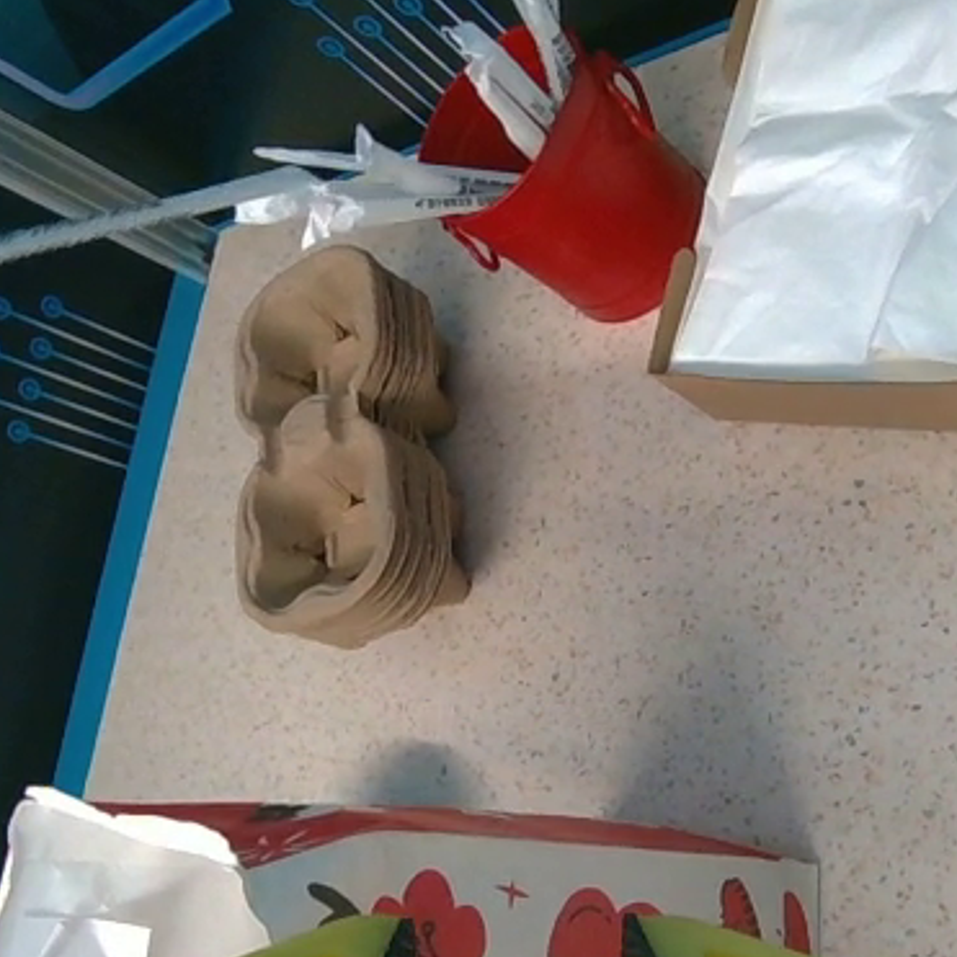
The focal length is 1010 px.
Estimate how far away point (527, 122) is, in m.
0.405
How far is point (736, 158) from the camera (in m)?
0.446
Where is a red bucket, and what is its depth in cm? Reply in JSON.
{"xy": [597, 215], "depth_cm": 45.8}
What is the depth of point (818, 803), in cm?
39.6
